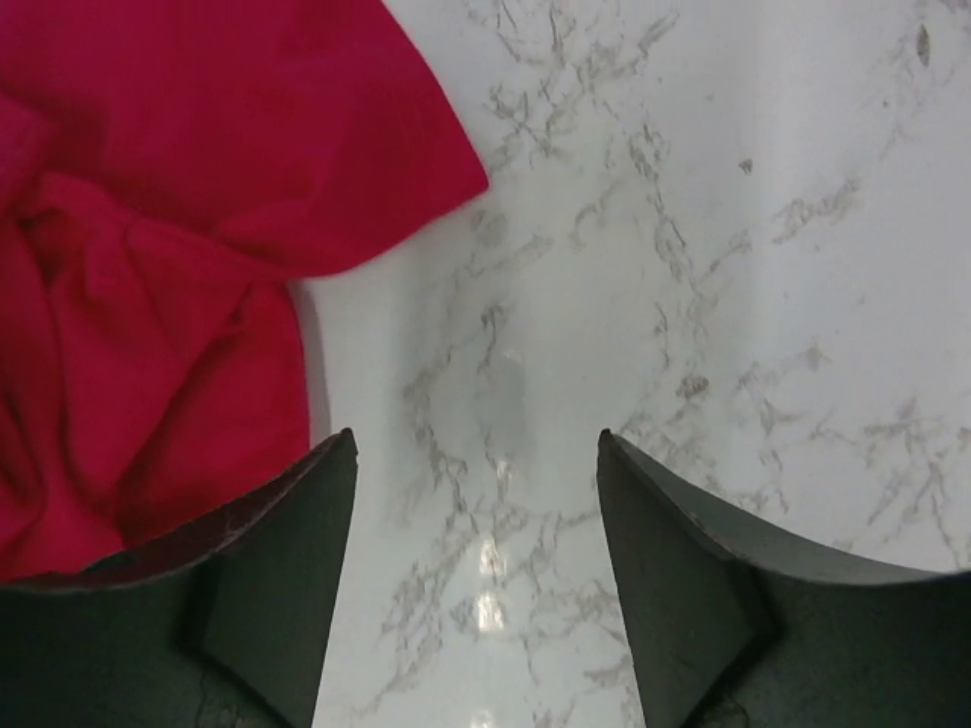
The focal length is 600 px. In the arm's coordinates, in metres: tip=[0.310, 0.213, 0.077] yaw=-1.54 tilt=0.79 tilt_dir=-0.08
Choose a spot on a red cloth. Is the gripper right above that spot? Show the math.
Red cloth: at (204, 152)
Spot straight below the gripper: (457, 410)
Gap right in the picture: about -0.075 m
Gap up in the picture: about 0.081 m
Picture right, in the arm's axes = (cos(yaw), sin(yaw)) = (cos(-1.54), sin(-1.54)) = (0.031, -1.000)
Picture up, in the arm's axes = (-sin(yaw), cos(yaw)) = (1.000, 0.031)
Move = gap right * picture right + gap up * picture up = -0.075 * (0.031, -1.000) + 0.081 * (1.000, 0.031) = (0.079, 0.078) m
Target = tip + move = (0.310, 0.213) + (0.079, 0.078) = (0.389, 0.291) m
Length of the move = sqrt(0.079^2 + 0.078^2) = 0.111 m
Lined up (within 0.02 m)? 0.111 >= 0.02, so no
